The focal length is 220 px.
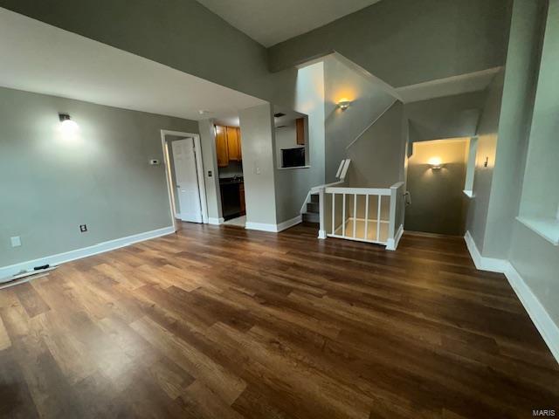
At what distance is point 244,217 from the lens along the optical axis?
224 inches

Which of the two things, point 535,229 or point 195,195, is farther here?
point 195,195

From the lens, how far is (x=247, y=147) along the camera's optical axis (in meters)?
4.35

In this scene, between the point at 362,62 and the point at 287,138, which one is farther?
the point at 287,138

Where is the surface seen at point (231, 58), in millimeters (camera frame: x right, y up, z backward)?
(-678, 2119, -3086)

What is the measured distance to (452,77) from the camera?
2535 mm

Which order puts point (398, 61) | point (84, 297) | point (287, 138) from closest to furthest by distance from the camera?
point (84, 297), point (398, 61), point (287, 138)

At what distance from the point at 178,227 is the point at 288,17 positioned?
4.39 metres

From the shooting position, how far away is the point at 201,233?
4504 mm

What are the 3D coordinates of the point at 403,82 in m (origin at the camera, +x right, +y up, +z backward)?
(1.55, 1.59, -2.76)

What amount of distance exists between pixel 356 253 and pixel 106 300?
2988 millimetres

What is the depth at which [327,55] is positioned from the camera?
3.32m

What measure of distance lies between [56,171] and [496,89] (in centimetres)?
568

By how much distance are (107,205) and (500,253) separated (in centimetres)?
546

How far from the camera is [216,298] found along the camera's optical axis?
7.10 ft

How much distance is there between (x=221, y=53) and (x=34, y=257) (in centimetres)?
377

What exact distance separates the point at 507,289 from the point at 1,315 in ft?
15.8

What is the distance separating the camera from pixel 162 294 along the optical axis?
229 centimetres

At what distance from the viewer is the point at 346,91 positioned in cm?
563

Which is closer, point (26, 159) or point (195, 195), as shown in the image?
point (26, 159)

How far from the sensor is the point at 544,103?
192cm

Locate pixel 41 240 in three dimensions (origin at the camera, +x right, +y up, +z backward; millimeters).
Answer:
(-3318, -432, -3076)

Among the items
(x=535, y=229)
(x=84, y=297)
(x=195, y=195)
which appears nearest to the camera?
(x=535, y=229)
